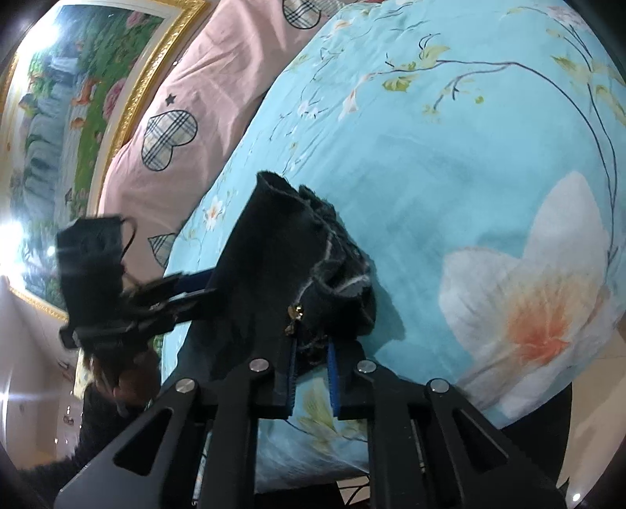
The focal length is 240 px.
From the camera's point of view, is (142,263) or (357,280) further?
(142,263)

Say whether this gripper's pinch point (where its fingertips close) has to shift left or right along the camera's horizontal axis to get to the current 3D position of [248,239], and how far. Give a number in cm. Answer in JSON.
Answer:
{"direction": "left", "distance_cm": 4.4}

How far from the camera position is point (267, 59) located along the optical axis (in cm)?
49.8

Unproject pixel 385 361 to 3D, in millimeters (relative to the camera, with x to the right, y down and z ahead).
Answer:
(34, 47, 97)

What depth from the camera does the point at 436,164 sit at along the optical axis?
101mm

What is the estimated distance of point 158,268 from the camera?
32.13 inches

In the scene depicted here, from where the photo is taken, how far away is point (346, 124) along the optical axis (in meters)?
0.18

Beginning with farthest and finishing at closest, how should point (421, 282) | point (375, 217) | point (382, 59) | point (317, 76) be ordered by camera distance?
point (317, 76) → point (382, 59) → point (375, 217) → point (421, 282)

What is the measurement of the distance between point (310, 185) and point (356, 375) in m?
0.17

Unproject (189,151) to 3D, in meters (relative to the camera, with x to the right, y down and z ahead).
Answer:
(-0.371, -0.324, 0.616)

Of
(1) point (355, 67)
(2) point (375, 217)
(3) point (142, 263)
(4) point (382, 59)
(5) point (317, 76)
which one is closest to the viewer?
(2) point (375, 217)

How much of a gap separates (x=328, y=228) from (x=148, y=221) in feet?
2.64

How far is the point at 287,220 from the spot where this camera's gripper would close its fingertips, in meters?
0.06

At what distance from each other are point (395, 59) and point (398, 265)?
198 mm

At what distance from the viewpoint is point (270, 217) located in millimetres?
150

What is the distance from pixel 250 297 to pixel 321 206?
0.262 feet

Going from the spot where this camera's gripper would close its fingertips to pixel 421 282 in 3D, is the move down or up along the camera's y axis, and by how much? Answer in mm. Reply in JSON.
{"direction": "up", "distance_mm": 26}

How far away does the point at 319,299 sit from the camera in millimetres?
101

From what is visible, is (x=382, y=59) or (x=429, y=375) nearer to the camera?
(x=429, y=375)

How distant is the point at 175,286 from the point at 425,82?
0.773ft

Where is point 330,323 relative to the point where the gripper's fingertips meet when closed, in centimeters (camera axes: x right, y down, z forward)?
(0.7, -0.7, -2.7)

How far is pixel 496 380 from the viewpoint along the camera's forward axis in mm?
61

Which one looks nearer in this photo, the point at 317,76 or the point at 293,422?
the point at 293,422

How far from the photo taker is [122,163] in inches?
22.63

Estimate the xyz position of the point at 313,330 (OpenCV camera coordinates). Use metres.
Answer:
(0.001, 0.033, 0.105)

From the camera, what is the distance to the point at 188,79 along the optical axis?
20.00 inches

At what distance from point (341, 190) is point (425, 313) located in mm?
105
